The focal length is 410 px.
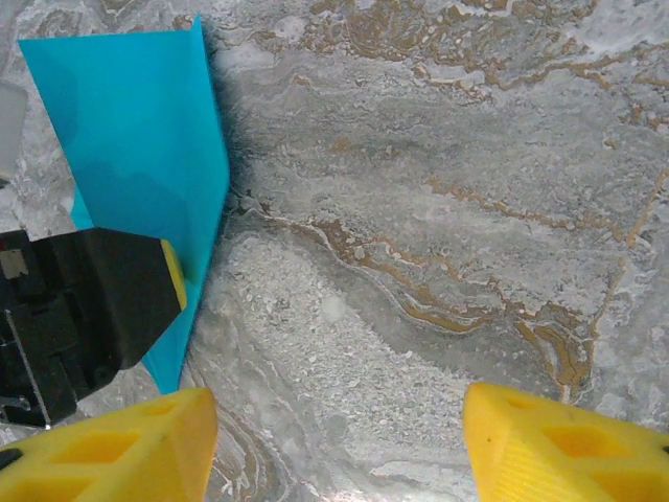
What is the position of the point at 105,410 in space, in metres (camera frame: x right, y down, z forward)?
(-0.149, 0.103, 0.261)

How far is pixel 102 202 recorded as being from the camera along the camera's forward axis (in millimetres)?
219

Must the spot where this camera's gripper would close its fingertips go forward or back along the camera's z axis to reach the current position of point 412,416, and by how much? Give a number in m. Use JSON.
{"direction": "forward", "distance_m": 0.079}

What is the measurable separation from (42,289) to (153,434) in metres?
0.113

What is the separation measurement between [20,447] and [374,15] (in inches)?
7.42

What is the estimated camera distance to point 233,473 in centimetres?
21.5

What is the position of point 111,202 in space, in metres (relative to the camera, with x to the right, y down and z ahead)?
(-0.122, -0.027, 0.220)

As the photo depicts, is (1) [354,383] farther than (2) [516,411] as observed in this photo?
Yes

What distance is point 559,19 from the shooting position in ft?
0.481

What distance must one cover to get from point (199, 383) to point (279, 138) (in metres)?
0.139

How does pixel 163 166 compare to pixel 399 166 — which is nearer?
pixel 399 166

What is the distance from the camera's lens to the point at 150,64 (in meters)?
0.219

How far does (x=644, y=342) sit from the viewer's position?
13.7 cm

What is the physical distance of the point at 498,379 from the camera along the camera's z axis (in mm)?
157

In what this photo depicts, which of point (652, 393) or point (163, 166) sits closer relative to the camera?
point (652, 393)

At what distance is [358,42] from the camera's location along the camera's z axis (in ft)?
0.595

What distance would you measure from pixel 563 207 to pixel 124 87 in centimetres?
22.2

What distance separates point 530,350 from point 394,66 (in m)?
0.128

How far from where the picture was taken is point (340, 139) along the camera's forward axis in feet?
0.609

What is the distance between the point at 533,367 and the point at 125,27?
28.9 cm

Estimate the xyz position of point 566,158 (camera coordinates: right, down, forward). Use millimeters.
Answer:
(83, -34, 146)

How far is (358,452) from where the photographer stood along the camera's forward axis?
0.601 ft

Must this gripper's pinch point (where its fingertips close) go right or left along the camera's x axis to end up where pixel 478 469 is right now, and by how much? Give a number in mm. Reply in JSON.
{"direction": "right", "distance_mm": 29}

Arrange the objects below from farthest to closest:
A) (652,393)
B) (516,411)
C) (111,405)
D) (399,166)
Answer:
(111,405) > (399,166) > (652,393) > (516,411)

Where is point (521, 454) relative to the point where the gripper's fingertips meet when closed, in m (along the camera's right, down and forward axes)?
(0.030, -0.002, -0.026)

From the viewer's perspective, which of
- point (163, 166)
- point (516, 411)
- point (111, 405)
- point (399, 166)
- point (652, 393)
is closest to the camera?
point (516, 411)

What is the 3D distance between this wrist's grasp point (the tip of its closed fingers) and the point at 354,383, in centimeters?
9.4
